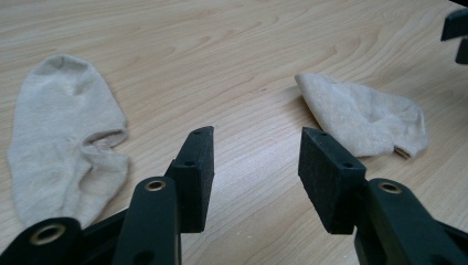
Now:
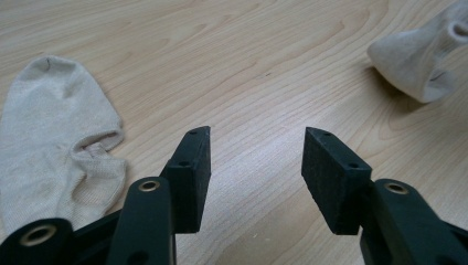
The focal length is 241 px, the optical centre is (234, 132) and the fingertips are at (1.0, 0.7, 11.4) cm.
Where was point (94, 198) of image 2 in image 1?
[98, 189]
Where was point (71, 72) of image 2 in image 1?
[83, 71]
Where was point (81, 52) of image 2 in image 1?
[91, 52]
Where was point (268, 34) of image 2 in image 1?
[267, 52]
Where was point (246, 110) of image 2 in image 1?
[241, 121]
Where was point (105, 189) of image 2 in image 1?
[108, 181]
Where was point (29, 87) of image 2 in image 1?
[42, 82]
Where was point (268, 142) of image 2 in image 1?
[257, 152]
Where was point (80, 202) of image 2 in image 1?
[85, 191]
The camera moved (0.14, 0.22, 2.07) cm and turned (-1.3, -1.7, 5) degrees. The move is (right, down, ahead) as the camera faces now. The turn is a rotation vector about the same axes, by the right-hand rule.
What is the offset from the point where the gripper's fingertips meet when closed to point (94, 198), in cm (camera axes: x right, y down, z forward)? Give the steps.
Match in image 1: (98, 189)
Lens distortion: small
With the camera's turn undone = (98, 189) rotated by (1.3, 1.7, -5) degrees = (113, 193)
Parallax in x = 113 - 94 = 19 px
Pixels from centre = 113 - 234 = -121 px
Depth = (focal length * move right - pixels from centre * move ahead) / parallax = (241 * 0.14 - (-121) * 2.07) / 19 = (33.74 - (-250.47)) / 19 = 284.21 / 19 = 15.0 cm
Right of the camera = (x - centre x) * depth / focal length = (94 - 234) * 15.0 / 241 = -8.7 cm
Down from the camera = (y - centre y) * depth / focal length = (198 - 132) * 15.0 / 241 = 4.1 cm
From the fingertips = (right, down, depth) - fingertips = (-8.7, 4.1, 15.0) - (1.0, 0.7, 11.4) = (-9.7, 3.4, 3.6) cm
Between the fingers? no
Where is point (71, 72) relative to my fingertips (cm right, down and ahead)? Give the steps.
Match in image 1: (83, 71)
Lens distortion: small
With the camera's turn undone = (83, 71) rotated by (1.3, 1.7, -5) degrees = (87, 79)
Parallax in x = 87 - 71 = 16 px
Pixels from centre = 87 - 234 = -147 px
Depth = (focal length * move right - pixels from centre * move ahead) / parallax = (241 * 0.14 - (-147) * 2.07) / 16 = (33.74 - (-304.29)) / 16 = 338.03 / 16 = 21.1 cm
Right of the camera: about -14.5 cm
Down from the camera: about -5.4 cm
From the fingertips = (right, down, depth) - fingertips = (-14.5, -5.4, 21.1) - (1.0, 0.7, 11.4) = (-15.5, -6.1, 9.7) cm
Between the fingers? no
